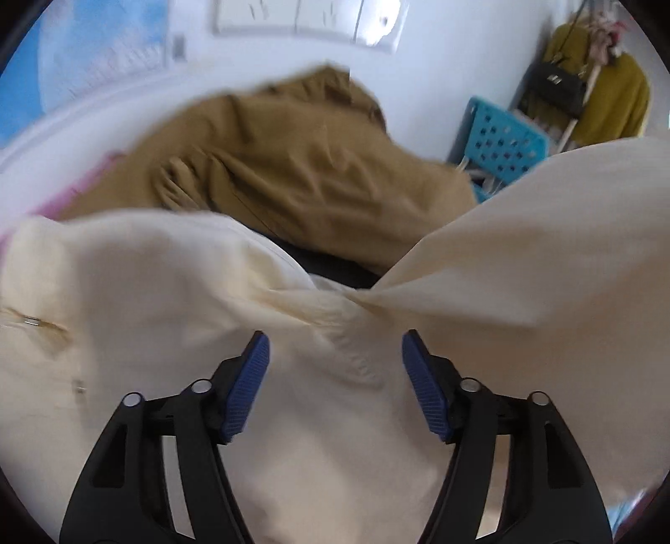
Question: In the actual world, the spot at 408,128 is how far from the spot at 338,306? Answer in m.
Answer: 0.425 metres.

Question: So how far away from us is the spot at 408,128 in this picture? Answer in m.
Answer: 0.417 metres.

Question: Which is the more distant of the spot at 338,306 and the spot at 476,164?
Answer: The spot at 476,164.

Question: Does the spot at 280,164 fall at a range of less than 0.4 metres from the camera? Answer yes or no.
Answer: Yes.

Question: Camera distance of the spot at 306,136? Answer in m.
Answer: 0.185 metres.

